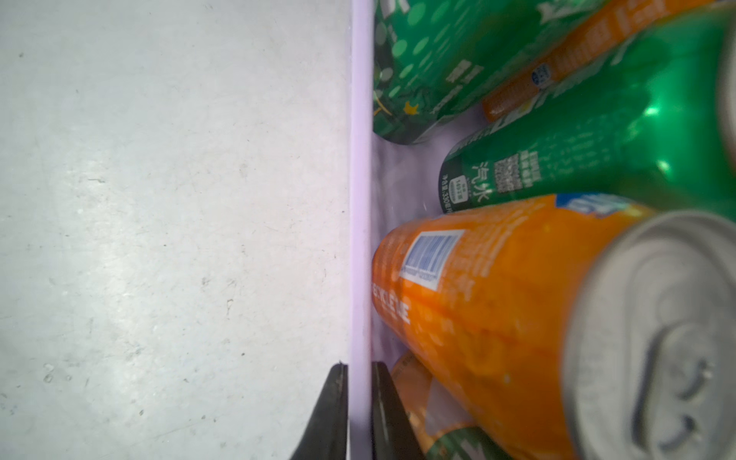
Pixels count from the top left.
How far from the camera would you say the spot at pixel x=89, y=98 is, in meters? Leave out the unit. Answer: 0.132
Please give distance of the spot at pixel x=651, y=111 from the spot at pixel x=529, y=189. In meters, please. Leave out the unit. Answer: 0.036
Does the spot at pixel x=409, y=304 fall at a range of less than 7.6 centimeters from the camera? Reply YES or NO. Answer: NO
